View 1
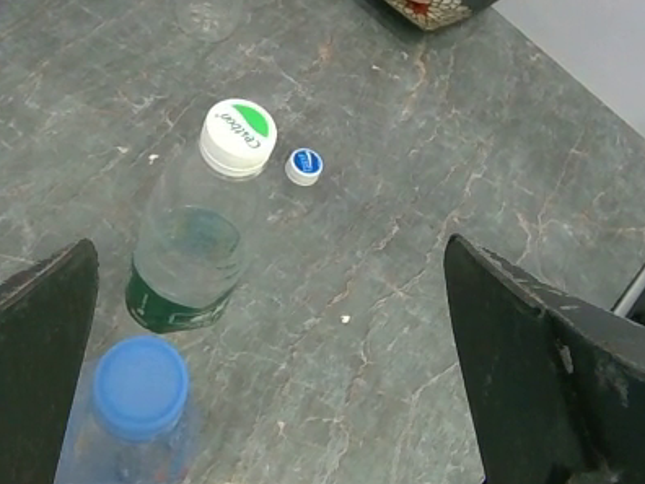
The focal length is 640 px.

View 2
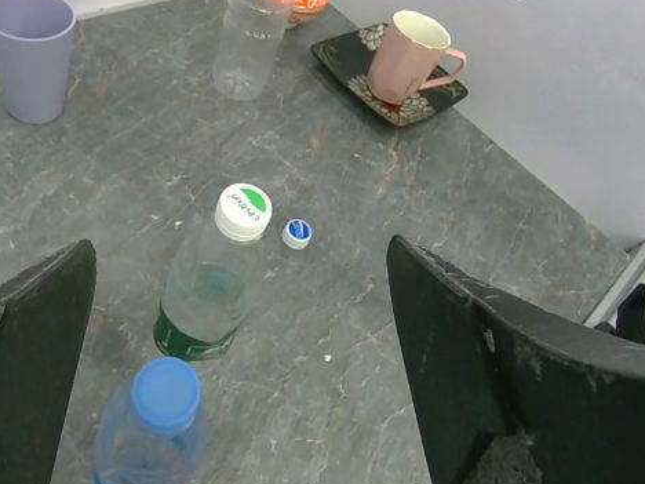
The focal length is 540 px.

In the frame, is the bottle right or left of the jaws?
Left

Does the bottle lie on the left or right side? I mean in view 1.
Left

